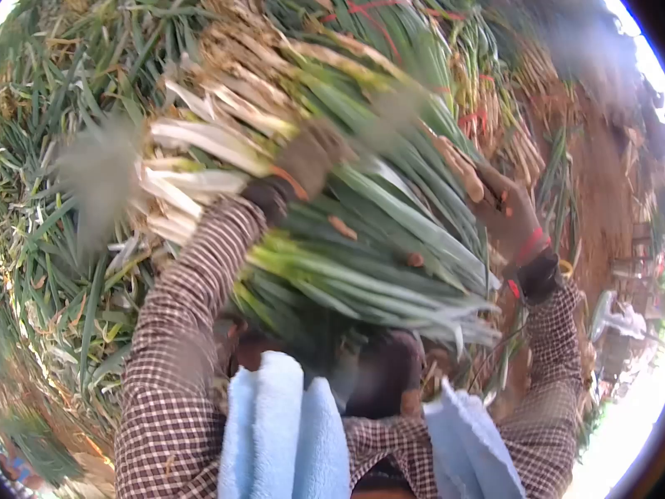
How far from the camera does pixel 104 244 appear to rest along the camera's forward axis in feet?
1.582

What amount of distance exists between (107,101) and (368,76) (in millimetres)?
700

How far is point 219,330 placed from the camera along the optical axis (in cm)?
64.3

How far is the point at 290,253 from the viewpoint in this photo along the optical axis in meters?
0.405

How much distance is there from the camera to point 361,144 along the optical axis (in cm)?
46.1

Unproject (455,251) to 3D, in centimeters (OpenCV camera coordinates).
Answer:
(23.7, 0.5, 45.2)

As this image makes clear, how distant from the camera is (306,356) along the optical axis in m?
0.492

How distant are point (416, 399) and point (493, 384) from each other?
2.666 feet

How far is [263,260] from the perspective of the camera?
0.396m

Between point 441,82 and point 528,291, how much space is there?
451mm

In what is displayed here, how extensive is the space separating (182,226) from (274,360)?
299mm

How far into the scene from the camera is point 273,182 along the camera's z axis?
33.1cm

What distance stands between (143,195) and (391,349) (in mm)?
514

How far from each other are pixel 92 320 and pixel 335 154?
0.708 metres

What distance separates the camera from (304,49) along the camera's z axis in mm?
397

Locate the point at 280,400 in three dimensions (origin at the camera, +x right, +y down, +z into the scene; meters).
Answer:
(-0.041, 0.129, 0.186)

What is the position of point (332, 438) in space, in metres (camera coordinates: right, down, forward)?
(0.004, 0.155, 0.167)

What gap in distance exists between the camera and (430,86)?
0.432 metres
